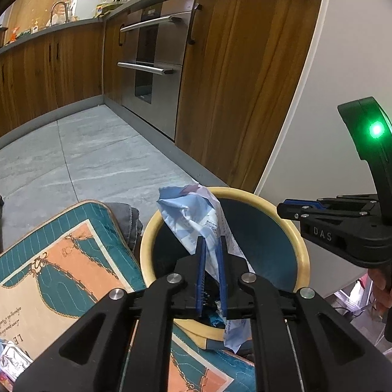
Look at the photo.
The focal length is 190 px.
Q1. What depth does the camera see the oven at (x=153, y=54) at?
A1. That's 59.8 cm.

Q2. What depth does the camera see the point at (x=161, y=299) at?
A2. That's 6.3 cm.

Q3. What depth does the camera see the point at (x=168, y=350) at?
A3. That's 4.3 cm.

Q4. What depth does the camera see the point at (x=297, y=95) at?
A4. That's 22.9 cm.

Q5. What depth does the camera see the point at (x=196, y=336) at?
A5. That's 16.8 cm.

